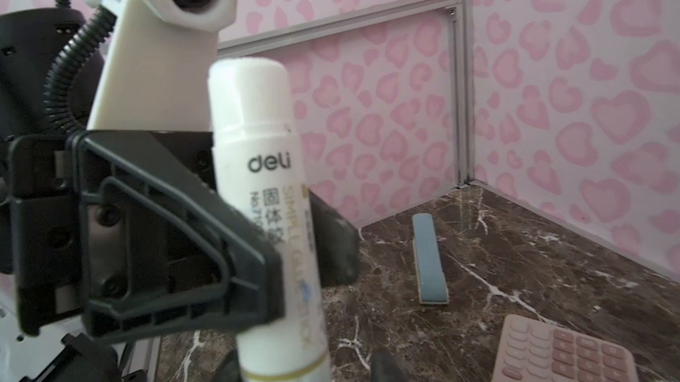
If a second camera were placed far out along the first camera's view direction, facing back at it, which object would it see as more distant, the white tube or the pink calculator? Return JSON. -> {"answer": "the white tube"}
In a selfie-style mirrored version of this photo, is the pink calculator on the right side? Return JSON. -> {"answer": "no"}
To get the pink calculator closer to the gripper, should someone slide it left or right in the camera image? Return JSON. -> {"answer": "left"}
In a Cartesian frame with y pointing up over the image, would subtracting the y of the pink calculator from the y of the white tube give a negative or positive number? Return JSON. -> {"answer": "positive"}
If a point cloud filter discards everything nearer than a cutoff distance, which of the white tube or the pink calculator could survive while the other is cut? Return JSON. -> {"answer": "the pink calculator"}
